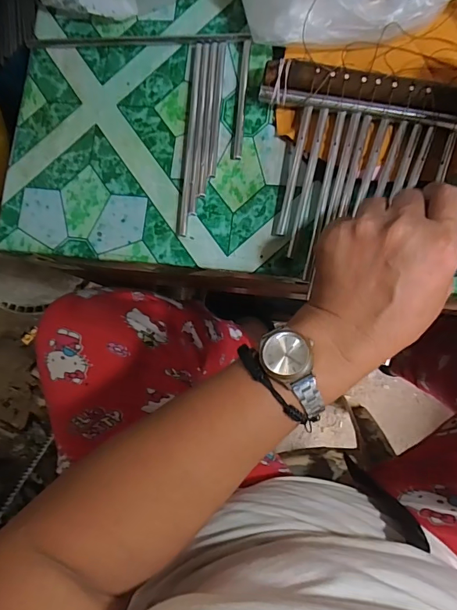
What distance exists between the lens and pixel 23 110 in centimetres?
35.8

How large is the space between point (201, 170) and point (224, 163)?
19 millimetres

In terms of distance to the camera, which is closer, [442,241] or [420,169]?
[442,241]

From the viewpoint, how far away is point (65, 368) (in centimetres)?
41.2

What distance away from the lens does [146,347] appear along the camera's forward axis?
17.44 inches

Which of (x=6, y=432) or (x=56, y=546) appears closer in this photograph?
(x=56, y=546)

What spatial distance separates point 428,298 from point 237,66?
0.781 feet

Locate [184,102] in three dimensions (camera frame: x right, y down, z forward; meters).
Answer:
(-0.036, -0.165, 0.342)

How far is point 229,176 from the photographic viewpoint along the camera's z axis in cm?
32.9

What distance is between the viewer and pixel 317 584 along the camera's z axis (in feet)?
0.80

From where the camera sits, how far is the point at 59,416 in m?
0.41

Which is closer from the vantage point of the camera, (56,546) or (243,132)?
(56,546)

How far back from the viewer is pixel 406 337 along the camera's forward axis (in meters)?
0.25

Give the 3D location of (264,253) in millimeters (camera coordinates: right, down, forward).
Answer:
(28, -39, 319)

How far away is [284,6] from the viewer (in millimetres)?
296

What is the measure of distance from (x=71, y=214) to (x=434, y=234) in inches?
10.57

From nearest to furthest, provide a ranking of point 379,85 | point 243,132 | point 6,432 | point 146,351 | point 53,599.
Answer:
point 53,599
point 379,85
point 243,132
point 146,351
point 6,432

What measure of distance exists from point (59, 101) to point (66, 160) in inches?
2.13

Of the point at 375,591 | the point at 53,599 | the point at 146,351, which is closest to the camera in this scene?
the point at 53,599

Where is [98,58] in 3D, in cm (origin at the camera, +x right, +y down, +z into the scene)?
(-11.1, -20.9, 35.6)

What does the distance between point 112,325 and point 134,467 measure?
0.701 feet

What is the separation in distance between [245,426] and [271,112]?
24.0 cm

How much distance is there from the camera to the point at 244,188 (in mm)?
328
